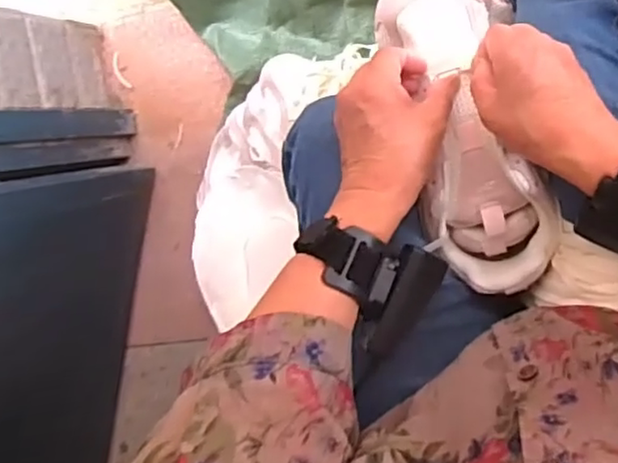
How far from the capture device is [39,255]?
2.696 feet

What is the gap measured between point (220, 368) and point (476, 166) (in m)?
0.209

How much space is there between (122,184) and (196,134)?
0.418ft

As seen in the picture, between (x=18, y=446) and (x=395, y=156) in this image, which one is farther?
(x=18, y=446)

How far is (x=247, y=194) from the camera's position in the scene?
74.8 centimetres

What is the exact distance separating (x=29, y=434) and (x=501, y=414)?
642 millimetres

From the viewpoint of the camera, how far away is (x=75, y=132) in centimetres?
90.7

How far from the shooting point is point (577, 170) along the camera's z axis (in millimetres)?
322

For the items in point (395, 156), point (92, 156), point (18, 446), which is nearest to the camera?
point (395, 156)

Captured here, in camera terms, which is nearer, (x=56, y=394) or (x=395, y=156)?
(x=395, y=156)

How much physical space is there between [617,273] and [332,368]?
0.186m

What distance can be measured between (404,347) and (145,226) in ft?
2.132

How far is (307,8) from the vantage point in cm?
84.1

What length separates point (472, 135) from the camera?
16.85 inches

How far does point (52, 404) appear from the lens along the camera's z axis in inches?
34.83

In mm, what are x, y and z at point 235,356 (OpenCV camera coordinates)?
(-31, 60, 350)

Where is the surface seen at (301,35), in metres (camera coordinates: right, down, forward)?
(-0.008, -0.281, 0.890)

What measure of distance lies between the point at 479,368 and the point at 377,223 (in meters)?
0.119

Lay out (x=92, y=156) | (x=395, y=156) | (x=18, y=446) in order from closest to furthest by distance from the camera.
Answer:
(x=395, y=156) < (x=18, y=446) < (x=92, y=156)

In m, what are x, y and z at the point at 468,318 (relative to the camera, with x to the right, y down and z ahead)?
(0.121, 0.064, 0.468)

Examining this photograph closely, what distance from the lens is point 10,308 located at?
2.621 feet

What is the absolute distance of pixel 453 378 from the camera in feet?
1.355
